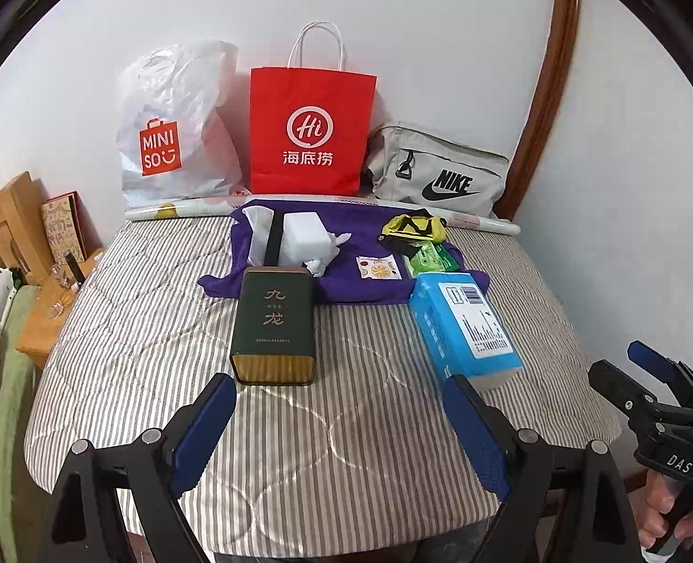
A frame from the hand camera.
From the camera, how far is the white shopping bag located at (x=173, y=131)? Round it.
about 37 centimeters

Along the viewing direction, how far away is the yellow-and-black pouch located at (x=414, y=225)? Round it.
about 50 centimeters

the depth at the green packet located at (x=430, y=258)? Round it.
about 42 centimeters

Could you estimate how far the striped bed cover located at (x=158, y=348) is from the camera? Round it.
about 28 centimeters

